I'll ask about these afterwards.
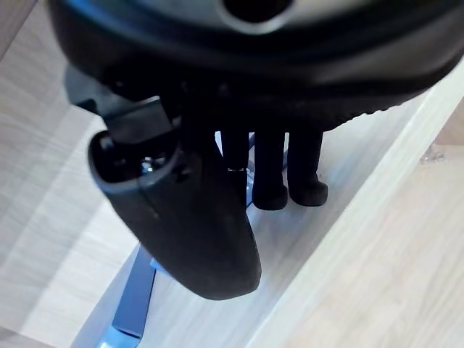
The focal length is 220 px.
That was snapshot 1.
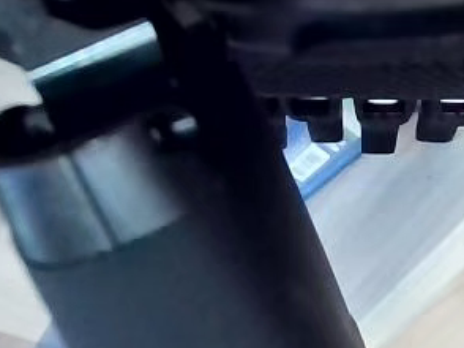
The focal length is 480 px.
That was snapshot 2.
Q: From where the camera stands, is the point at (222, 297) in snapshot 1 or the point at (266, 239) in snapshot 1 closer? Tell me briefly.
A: The point at (222, 297) in snapshot 1 is nearer the lens.
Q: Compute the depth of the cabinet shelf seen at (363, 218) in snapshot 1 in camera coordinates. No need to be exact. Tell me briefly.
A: Around 96 millimetres.
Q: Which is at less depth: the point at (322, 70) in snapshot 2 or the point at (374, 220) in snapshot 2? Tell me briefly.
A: The point at (322, 70) in snapshot 2.
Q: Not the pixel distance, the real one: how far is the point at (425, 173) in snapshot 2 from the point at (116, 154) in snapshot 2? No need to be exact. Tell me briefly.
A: Best guess: 155 millimetres.
